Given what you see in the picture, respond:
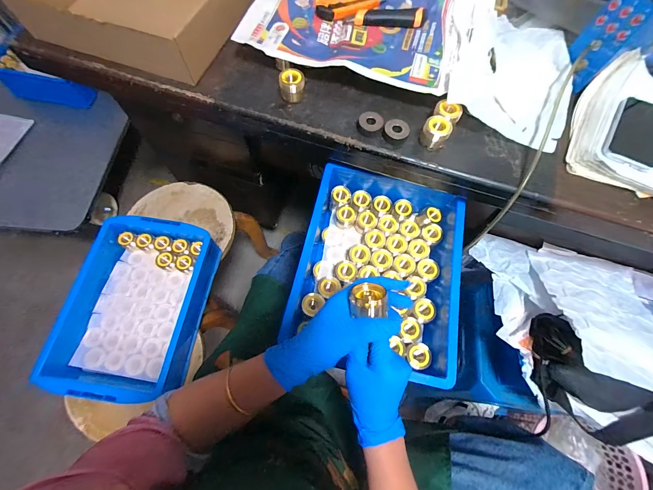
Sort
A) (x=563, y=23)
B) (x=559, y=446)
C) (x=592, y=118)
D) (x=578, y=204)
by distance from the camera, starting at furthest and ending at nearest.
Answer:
(x=559, y=446) > (x=563, y=23) > (x=592, y=118) > (x=578, y=204)

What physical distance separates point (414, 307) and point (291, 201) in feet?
2.395

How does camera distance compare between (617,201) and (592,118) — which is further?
(592,118)

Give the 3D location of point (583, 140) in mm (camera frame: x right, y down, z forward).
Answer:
(423, -171, 476)

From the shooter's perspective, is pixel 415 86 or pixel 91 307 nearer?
pixel 415 86

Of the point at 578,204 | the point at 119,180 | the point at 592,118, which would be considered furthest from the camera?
the point at 119,180

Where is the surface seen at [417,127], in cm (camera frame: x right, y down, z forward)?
(15.0, -19.4, 47.8)

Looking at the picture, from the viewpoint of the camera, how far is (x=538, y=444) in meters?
0.455

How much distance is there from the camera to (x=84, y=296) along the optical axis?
58.9 cm

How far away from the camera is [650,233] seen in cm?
43.4

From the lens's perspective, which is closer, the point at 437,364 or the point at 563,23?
the point at 437,364

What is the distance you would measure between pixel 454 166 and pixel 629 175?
0.849 feet

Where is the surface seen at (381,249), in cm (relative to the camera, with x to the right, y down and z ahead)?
(10.4, 0.9, 54.9)

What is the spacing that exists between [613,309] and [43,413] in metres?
1.667

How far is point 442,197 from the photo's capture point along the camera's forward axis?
22.11 inches

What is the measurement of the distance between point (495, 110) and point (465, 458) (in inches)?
21.85

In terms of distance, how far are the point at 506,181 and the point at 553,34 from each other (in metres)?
0.308

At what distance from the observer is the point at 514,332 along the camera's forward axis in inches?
22.05

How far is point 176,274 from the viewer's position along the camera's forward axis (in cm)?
66.3

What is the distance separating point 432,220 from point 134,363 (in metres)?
0.671

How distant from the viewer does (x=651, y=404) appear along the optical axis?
50.8cm

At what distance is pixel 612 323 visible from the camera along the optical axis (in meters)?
0.483

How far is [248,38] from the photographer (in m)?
0.489
